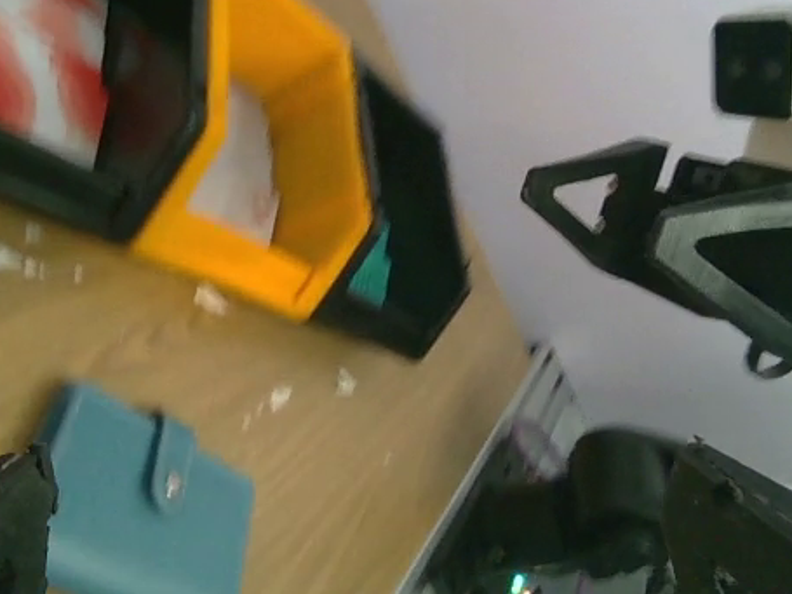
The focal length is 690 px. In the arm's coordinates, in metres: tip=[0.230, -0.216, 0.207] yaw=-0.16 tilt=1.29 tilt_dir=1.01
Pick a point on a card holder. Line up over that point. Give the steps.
Card holder: at (150, 525)
Spot straight below the gripper: left of the picture
Gap right in the picture ≈ 0.101 m
Gap up in the picture ≈ 0.045 m
Picture right, in the arm's axes = (cos(yaw), sin(yaw)) = (cos(-0.16), sin(-0.16)) = (0.987, -0.159)
Picture up, in the arm's axes = (-sin(yaw), cos(yaw)) = (0.159, 0.987)
Move = gap right · picture right + gap up · picture up = 0.101 · (0.987, -0.159) + 0.045 · (0.159, 0.987) = (0.107, 0.028) m
Goal = tip + move = (0.230, -0.216) + (0.107, 0.028) = (0.337, -0.188) m
Length of the move = √(0.107² + 0.028²) = 0.111 m
Lined up to begin with (within 0.02 m)? 0.111 ≥ 0.02, so no
